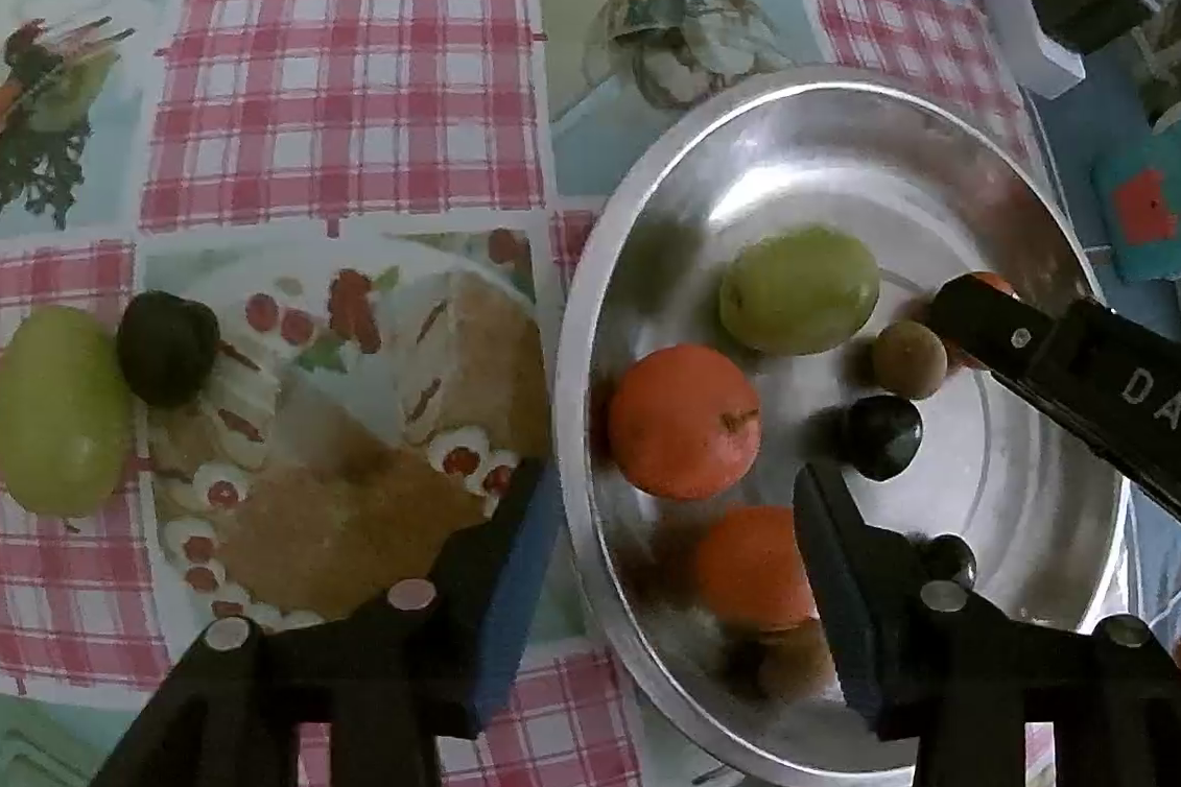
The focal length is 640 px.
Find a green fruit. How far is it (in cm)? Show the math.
Position in the image: (801, 291)
Endpoints: (719, 290), (878, 290)
Span in the image = 878 - 719 = 159 px
Physical span ~ 4.7 cm
Distance = focal length * physical span / span in the image = 640 * 4.7 / 159 = 18.9 cm
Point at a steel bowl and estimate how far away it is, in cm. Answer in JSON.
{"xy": [853, 150], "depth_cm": 22.1}
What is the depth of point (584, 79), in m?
0.200
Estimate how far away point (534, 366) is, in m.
0.172
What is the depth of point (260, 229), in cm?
15.0
